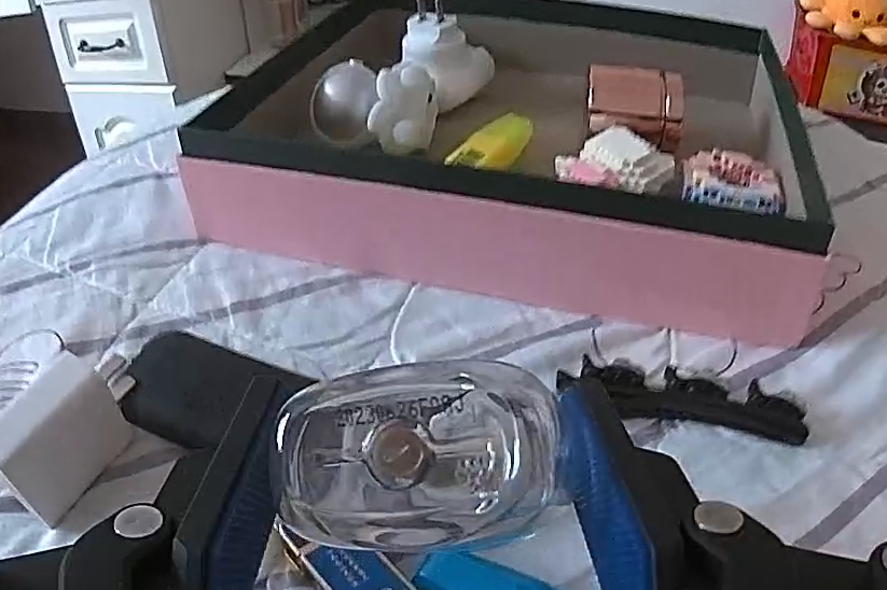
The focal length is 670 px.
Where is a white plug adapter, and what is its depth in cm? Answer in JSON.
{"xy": [442, 52], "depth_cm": 36.8}
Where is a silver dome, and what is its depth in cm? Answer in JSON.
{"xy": [345, 106], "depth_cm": 33.7}
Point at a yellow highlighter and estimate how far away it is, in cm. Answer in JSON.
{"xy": [490, 143], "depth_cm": 32.7}
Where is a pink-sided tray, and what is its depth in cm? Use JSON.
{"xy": [501, 246], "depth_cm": 25.0}
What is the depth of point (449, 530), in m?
0.094
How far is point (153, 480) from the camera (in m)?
0.196
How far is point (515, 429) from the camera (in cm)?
10.3
